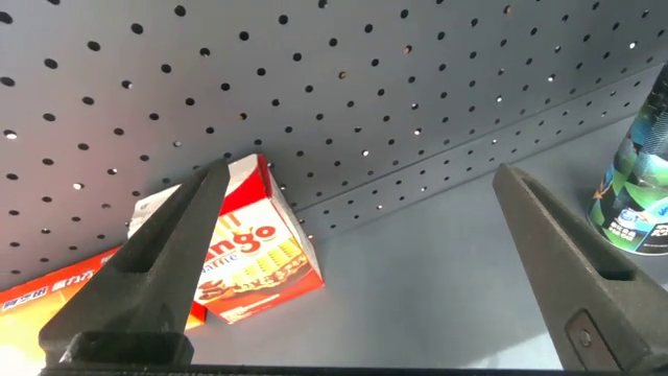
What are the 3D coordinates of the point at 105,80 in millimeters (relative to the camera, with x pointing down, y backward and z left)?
(-62, -194, 132)

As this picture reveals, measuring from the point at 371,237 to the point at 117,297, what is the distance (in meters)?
0.283

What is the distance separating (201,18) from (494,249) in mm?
284

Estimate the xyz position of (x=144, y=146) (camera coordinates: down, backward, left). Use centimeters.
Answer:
(-2.9, -22.8, 12.9)

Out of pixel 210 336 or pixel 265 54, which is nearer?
pixel 265 54

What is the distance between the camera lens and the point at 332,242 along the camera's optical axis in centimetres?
35.0

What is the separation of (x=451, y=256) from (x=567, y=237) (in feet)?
0.745

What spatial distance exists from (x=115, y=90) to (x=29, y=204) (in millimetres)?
106

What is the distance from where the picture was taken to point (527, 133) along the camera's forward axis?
334mm

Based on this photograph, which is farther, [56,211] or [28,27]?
[56,211]

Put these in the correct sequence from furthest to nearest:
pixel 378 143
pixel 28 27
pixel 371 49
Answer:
pixel 378 143
pixel 371 49
pixel 28 27

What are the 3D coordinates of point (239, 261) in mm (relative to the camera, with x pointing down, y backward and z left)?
(53, -257, 73)

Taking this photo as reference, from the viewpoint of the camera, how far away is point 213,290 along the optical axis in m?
0.270

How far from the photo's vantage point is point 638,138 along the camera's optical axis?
0.219m

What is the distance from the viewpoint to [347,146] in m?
0.282

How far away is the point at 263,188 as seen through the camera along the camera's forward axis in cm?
22.4

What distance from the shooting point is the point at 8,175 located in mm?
212

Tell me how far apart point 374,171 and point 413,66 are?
0.317 ft

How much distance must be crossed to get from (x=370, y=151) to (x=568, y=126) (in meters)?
0.212

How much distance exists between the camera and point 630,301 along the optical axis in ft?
0.247

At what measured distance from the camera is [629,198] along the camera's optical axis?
0.244m

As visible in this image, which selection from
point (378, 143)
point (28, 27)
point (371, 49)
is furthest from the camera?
point (378, 143)

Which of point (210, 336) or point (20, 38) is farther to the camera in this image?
point (210, 336)
